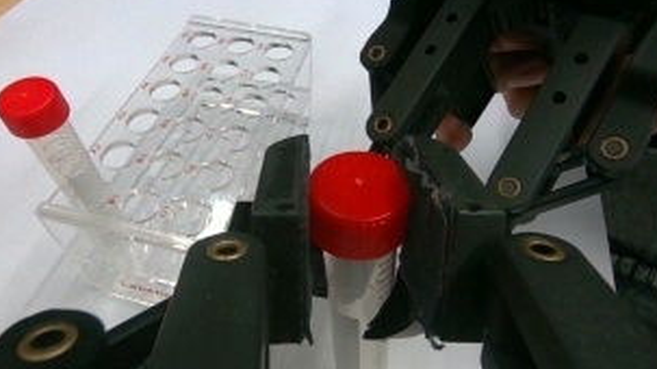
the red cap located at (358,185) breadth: 1.7 cm.
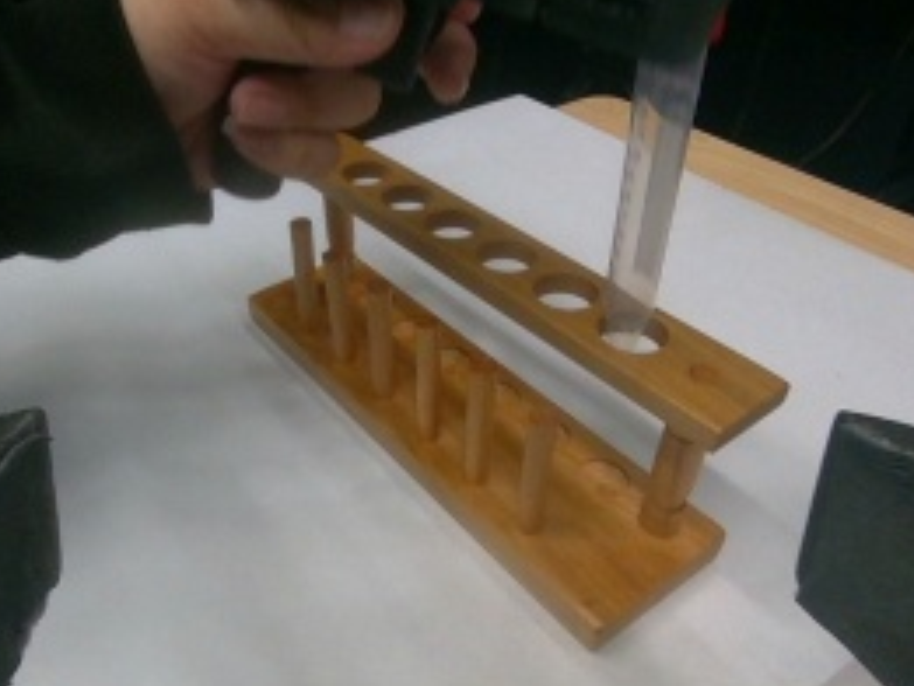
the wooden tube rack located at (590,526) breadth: 10.2 cm.
